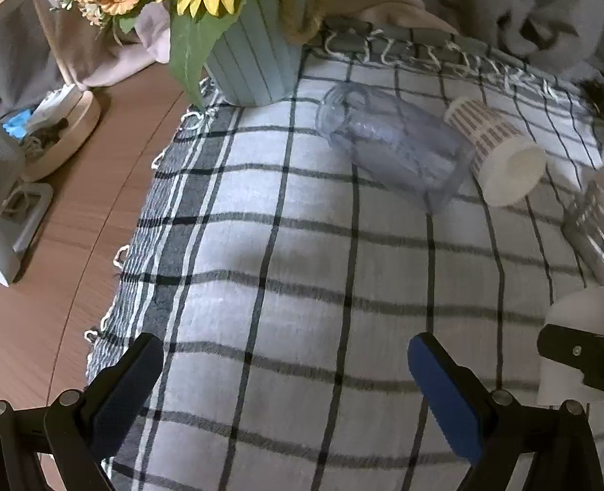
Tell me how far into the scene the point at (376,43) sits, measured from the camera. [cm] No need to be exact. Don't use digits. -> thirty-three centimetres
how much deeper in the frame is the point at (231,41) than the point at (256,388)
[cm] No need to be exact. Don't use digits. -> four centimetres
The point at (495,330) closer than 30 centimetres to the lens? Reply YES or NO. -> YES
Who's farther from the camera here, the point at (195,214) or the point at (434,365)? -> the point at (195,214)
